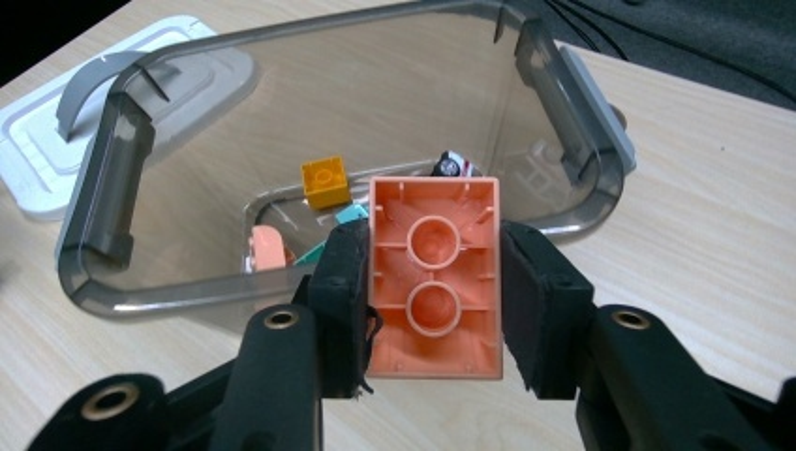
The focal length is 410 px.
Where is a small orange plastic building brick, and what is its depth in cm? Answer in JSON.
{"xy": [434, 213], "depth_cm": 10.7}
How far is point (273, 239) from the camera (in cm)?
27.7
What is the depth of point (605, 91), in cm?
36.4
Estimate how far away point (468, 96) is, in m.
0.286
